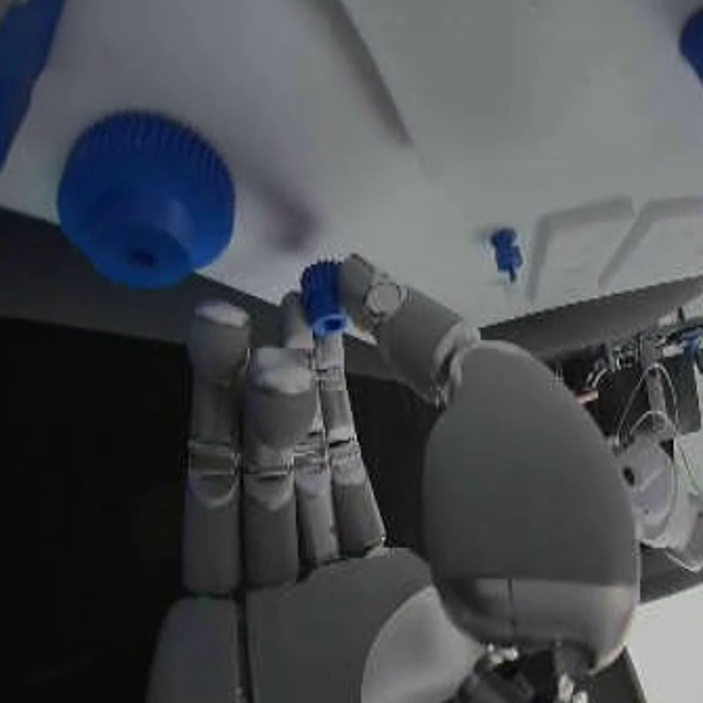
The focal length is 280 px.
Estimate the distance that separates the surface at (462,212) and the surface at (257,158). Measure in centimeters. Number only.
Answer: 8.7
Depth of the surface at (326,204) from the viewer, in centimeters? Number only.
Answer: 10.8
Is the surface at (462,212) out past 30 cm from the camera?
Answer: nope
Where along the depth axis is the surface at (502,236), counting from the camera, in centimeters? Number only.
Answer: 12.7
